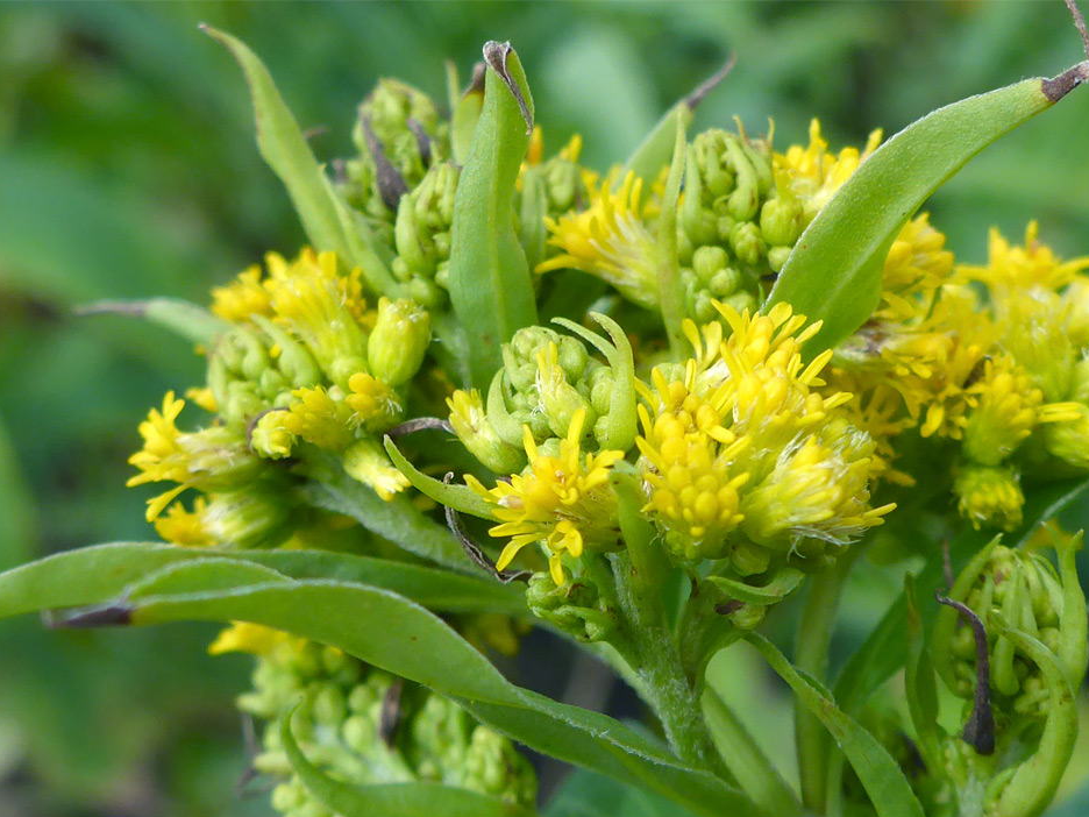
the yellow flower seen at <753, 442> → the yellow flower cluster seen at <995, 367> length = 2.0 centimeters
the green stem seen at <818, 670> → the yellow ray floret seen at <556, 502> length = 2.7 centimeters
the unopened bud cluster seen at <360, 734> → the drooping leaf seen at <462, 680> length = 2.2 centimeters
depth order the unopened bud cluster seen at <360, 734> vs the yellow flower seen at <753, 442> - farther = The unopened bud cluster
